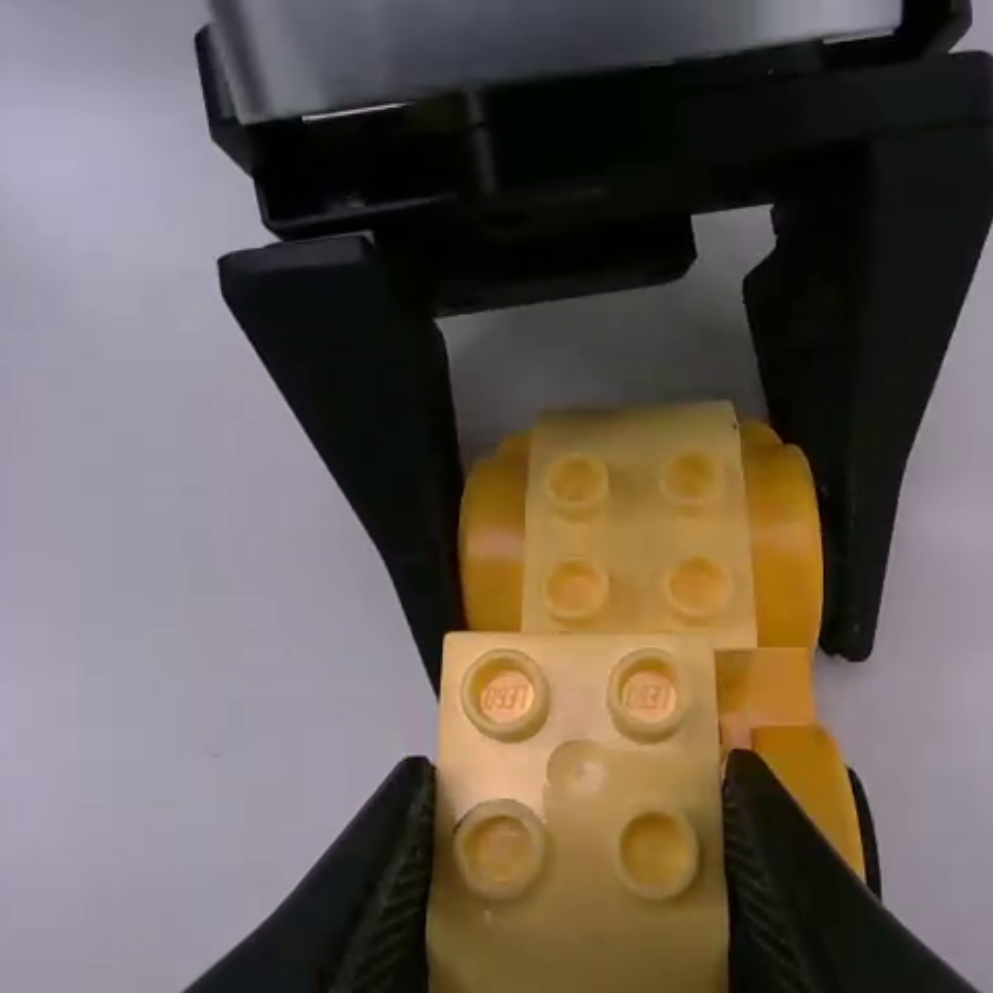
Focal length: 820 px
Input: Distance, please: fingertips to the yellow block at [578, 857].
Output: 0.012 metres
